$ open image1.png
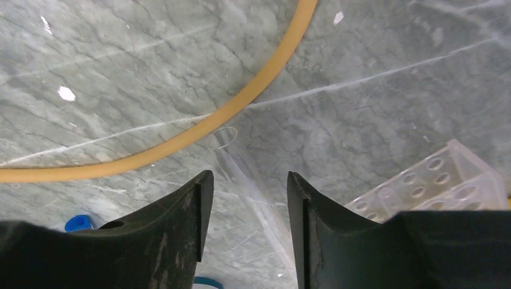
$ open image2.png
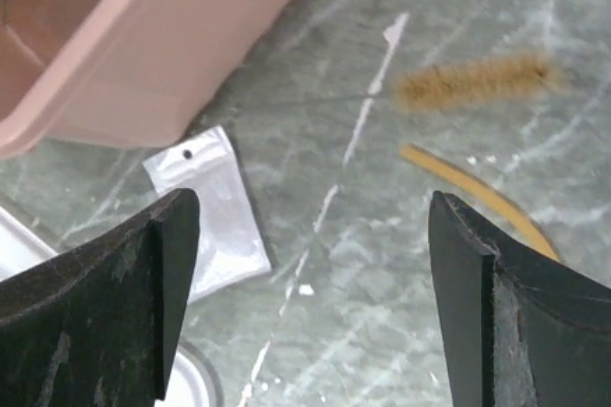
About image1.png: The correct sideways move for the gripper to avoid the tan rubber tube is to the right.
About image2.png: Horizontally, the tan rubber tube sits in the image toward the right.
